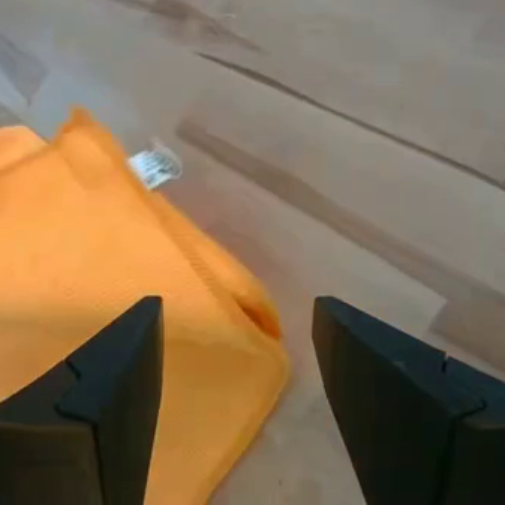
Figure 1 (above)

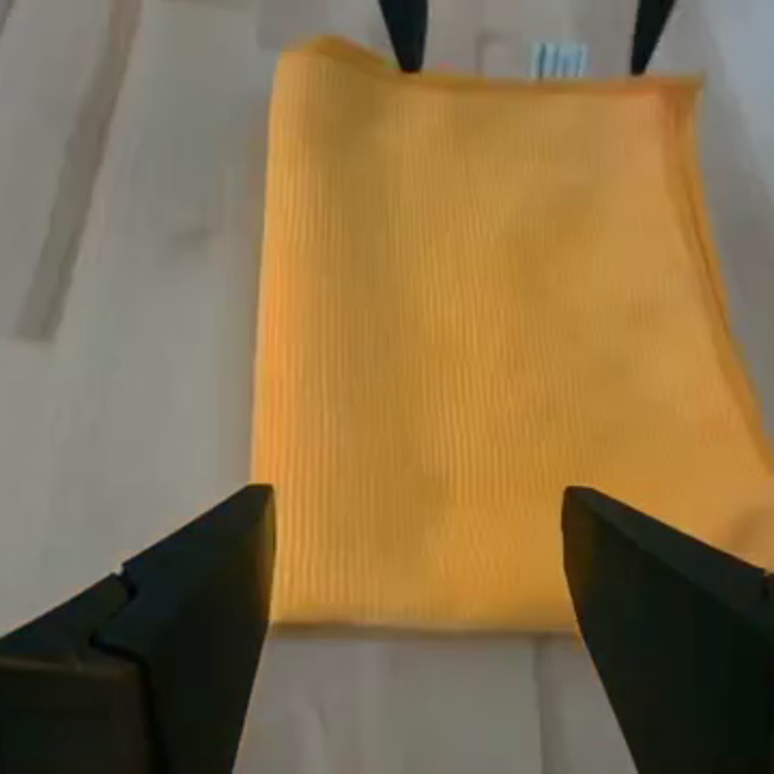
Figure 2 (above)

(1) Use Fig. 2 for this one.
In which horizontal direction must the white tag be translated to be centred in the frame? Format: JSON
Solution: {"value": "left"}
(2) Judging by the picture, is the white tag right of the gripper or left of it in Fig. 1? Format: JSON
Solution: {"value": "left"}
